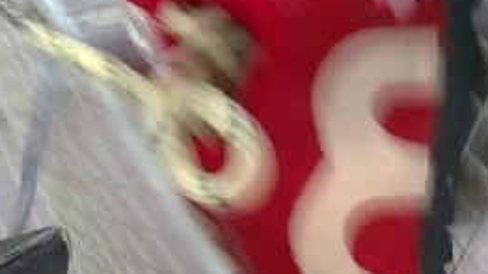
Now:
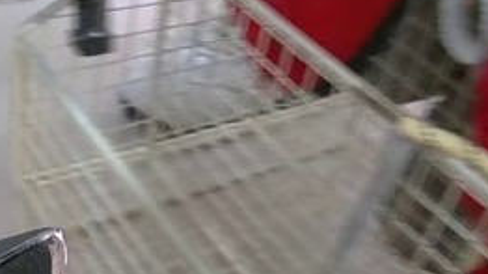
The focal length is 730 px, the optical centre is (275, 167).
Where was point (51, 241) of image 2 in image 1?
on the gripper
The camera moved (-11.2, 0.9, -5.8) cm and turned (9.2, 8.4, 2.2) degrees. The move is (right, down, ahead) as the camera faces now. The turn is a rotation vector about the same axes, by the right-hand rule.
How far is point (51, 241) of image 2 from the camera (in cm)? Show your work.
In image 1: it moves with the camera, so can't triangulate
Depth ≈ 9.8 cm
